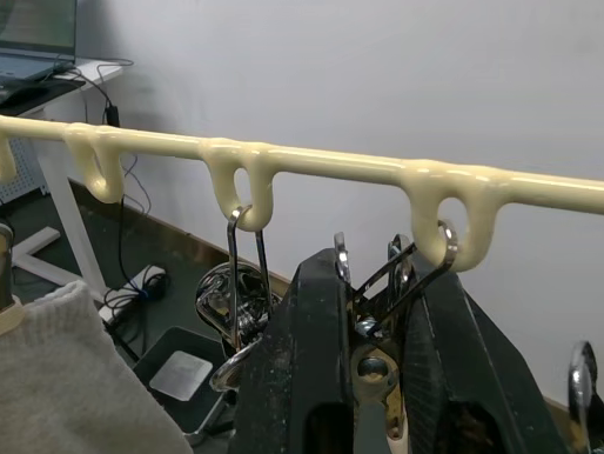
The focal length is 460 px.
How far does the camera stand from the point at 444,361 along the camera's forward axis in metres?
0.066

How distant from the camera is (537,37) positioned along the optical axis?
1.959ft

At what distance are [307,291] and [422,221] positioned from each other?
0.076ft

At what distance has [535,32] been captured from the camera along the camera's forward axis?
0.596 meters

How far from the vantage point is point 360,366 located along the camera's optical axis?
0.289 ft

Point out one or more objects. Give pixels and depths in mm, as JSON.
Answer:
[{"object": "laptop", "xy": [20, 13], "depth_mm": 1068}, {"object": "metal clip", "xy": [363, 368], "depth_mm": 88}]

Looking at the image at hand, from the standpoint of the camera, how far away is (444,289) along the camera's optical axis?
0.079m

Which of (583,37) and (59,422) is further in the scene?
(583,37)

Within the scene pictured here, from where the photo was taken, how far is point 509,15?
1.981 feet

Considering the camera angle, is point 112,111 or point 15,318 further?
point 112,111

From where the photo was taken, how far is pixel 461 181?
6.7 cm

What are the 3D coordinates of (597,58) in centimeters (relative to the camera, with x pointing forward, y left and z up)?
(57.1, -38.9, 22.2)

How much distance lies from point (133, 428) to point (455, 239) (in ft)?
0.577

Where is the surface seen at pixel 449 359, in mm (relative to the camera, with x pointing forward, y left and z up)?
(66, -22, -19)

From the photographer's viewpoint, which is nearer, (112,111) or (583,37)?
(583,37)

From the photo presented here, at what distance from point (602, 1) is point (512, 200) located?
25.50 inches

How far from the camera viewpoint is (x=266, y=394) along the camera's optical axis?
0.209 feet
